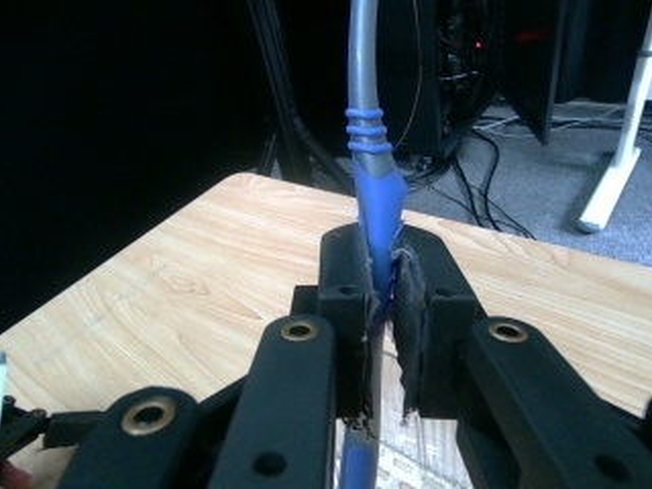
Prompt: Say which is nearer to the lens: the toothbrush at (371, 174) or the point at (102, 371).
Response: toothbrush at (371, 174)

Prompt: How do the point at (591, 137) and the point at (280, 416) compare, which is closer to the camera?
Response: point at (280, 416)

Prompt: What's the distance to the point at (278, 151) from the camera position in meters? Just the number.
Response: 1.57

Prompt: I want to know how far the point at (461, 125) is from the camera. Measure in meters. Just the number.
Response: 1.68

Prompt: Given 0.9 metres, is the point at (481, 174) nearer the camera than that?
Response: No

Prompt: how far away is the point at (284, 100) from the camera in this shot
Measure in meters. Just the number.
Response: 1.45

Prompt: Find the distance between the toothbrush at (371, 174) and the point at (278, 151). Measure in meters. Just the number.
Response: 1.52

